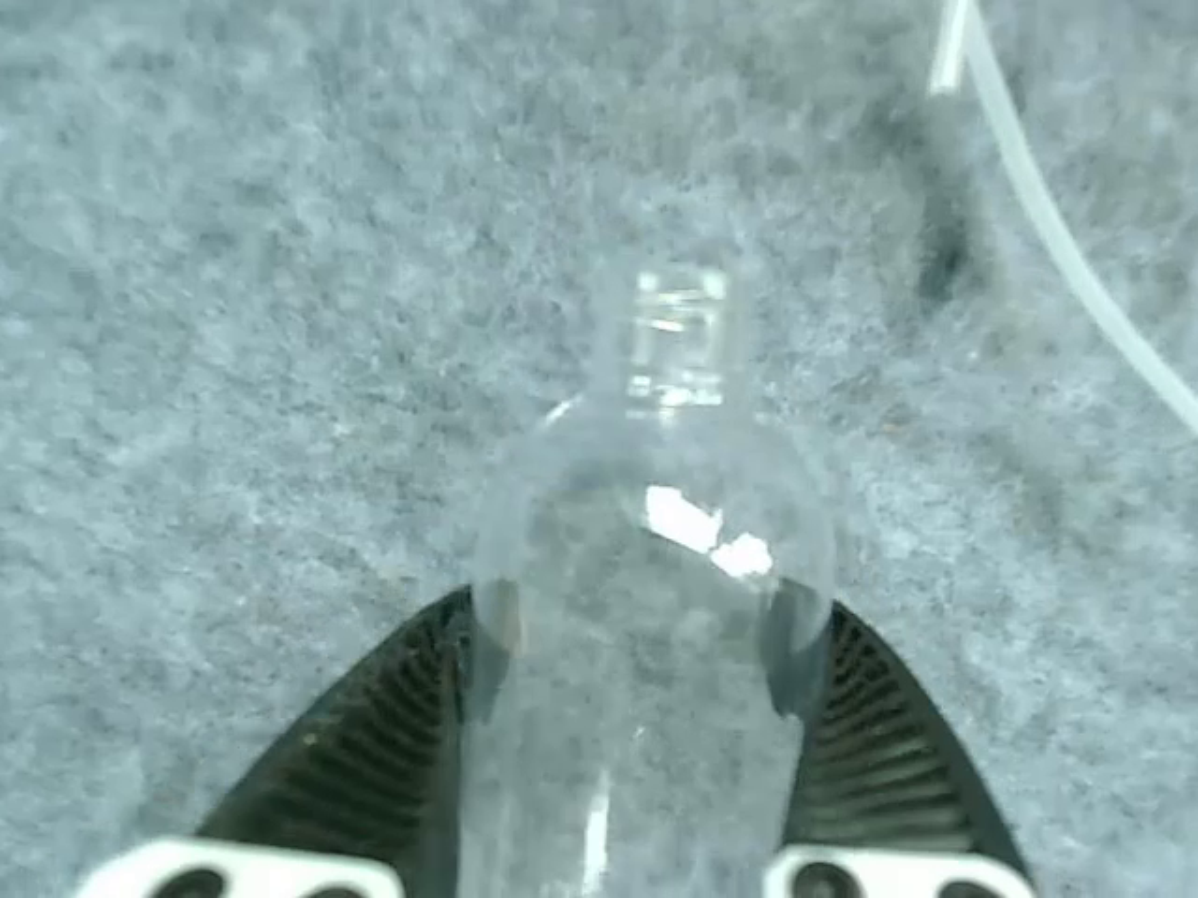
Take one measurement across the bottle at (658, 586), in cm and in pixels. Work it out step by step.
Actual size ≈ 5.1 cm
Edges: (474, 575), (831, 598)
Apparent size = √((831 - 474)² + (598 - 575)²) = 358 px
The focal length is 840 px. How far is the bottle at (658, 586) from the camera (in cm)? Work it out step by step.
Distance from the camera = focal length × actual size / apparent size = 840 × 5.1 / 358 = 12.0 cm
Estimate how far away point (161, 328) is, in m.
0.118
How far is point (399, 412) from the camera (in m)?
0.121
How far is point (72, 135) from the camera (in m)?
0.113
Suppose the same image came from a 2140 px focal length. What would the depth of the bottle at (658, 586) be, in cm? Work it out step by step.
Distance from the camera = focal length × actual size / apparent size = 2140 × 5.1 / 358 = 30.5 cm
